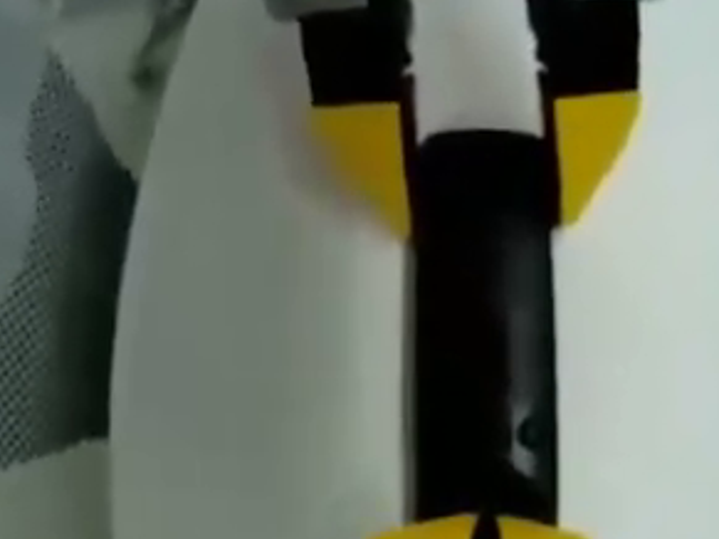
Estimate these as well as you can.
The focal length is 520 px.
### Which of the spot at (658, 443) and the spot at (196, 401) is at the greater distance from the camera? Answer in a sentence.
The more distant is the spot at (196, 401).

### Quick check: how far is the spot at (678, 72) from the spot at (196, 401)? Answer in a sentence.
That's roughly 194 mm.

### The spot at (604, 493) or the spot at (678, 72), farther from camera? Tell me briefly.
The spot at (678, 72).

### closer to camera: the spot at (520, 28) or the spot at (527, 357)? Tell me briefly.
The spot at (527, 357), I think.

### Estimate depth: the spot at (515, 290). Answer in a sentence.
The depth is 129 mm.

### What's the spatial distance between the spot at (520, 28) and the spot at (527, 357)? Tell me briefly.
approx 114 mm

